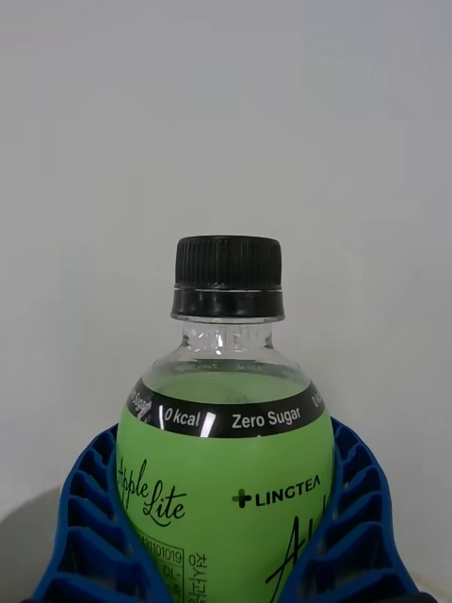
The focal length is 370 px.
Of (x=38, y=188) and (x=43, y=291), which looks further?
(x=43, y=291)

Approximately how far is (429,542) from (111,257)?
0.985 feet

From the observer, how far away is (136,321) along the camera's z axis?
0.31 metres

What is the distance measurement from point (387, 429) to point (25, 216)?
1.152ft

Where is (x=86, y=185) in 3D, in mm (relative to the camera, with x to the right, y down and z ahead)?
(-115, -97, 306)

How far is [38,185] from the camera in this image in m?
0.33

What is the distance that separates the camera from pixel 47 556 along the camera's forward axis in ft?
1.19

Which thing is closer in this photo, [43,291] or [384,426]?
[384,426]

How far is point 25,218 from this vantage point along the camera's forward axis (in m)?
0.35

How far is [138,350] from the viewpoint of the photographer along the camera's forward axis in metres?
0.32

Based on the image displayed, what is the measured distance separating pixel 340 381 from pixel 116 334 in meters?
0.20

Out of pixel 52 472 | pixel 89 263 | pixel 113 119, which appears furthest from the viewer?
pixel 52 472

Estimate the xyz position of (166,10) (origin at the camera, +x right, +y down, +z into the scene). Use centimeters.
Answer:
(-3.8, -19.1, 23.9)

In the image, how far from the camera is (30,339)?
15.81 inches

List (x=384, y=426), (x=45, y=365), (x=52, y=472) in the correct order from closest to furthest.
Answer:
(x=384, y=426)
(x=45, y=365)
(x=52, y=472)

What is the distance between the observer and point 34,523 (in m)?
0.35

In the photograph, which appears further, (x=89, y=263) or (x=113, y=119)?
(x=89, y=263)

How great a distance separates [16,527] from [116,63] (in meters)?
0.41

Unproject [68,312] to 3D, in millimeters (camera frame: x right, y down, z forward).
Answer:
(-150, 10, 353)

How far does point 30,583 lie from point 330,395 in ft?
1.15

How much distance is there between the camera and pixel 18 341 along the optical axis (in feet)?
1.36

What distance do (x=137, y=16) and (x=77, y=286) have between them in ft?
0.70

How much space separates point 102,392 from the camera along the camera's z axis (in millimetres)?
357
